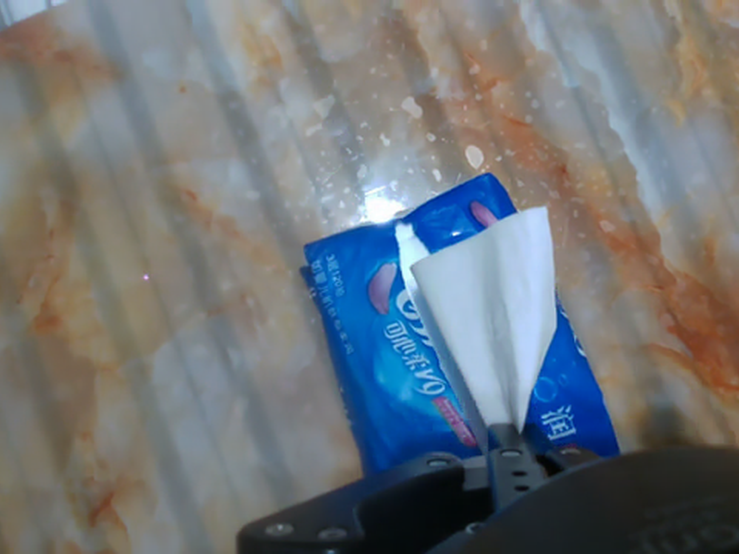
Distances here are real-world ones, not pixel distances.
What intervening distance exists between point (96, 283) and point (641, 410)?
27.0 cm

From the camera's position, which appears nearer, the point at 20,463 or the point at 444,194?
the point at 444,194

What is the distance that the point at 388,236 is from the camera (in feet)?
0.931

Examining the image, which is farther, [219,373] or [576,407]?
[219,373]

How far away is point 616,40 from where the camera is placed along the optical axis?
1.115 ft

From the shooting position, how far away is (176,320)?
343mm

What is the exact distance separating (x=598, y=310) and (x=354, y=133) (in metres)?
0.147

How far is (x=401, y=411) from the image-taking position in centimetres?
27.6

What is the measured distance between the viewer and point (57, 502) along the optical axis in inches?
13.32

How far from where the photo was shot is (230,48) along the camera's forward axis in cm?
35.1

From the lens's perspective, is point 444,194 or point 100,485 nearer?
point 444,194

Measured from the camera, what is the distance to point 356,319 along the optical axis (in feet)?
0.918

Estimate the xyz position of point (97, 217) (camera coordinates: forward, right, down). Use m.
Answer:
(0.349, -0.133, -0.029)

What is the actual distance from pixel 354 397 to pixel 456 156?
0.131m

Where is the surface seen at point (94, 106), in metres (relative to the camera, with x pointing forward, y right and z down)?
(0.353, -0.136, -0.084)

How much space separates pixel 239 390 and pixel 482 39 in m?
0.209

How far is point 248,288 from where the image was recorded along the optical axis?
1.119ft
